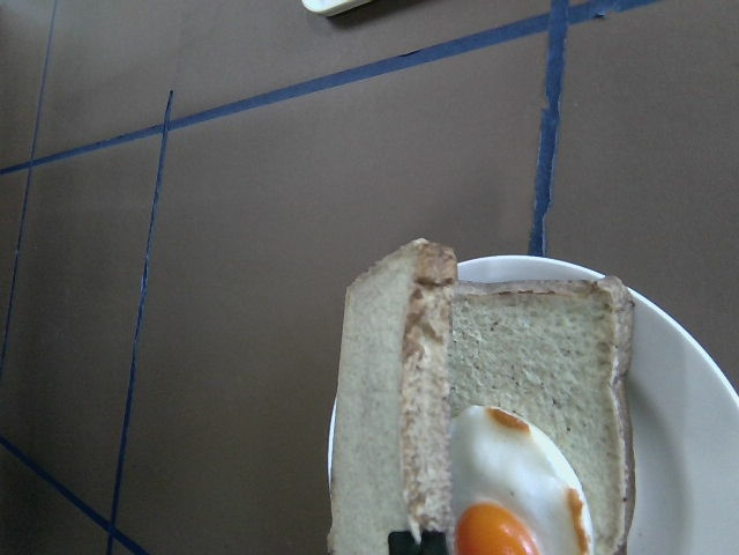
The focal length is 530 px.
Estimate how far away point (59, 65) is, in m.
0.778
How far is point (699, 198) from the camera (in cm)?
22.5
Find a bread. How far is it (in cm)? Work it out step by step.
Location: (390, 479)
Edges: (389, 532), (395, 252)
Size in pixels = sqrt((395 - 389)**2 + (532 - 252)**2) = 280 px
Actual size ~ 7.4 cm
Distance from the camera = focal length * actual size / size in pixels = 530 * 7.4 / 280 = 14.0 cm
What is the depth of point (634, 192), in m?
0.242
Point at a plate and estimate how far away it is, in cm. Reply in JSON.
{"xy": [684, 404], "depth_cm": 19.6}
